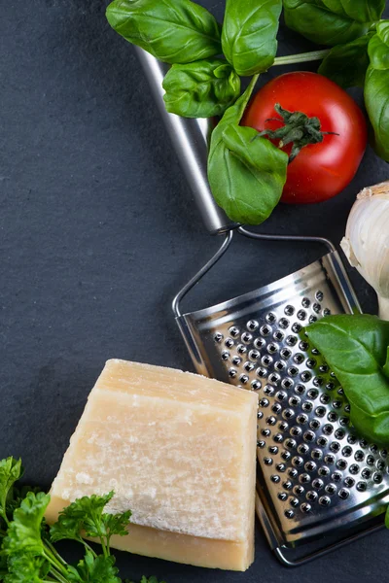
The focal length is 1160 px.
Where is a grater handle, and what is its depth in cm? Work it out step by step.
Pixel: (188, 148)
Endpoints: (137, 47), (223, 231)
Size in pixels = √((223 − 137)² + (231 − 47)²) = 203 px
True size ≈ 10.9 cm
Distance from the camera = focal length × true size ÷ size in pixels = 1160 × 10.9 ÷ 203 = 62.3 cm
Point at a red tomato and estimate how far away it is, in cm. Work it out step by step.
Pixel: (314, 157)
Endpoints: (288, 73), (339, 191)
Size in pixels = √((339 − 288)² + (191 − 73)²) = 129 px
True size ≈ 6.7 cm
Distance from the camera = focal length × true size ÷ size in pixels = 1160 × 6.7 ÷ 129 = 60.2 cm
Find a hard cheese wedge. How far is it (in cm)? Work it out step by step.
Pixel: (167, 462)
Endpoints: (95, 385), (253, 556)
Size in pixels = √((253 − 95)² + (556 − 385)²) = 233 px
True size ≈ 12.0 cm
Distance from the camera = focal length × true size ÷ size in pixels = 1160 × 12.0 ÷ 233 = 59.7 cm
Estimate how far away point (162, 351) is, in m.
0.65
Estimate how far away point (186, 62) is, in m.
0.59
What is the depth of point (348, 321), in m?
0.59
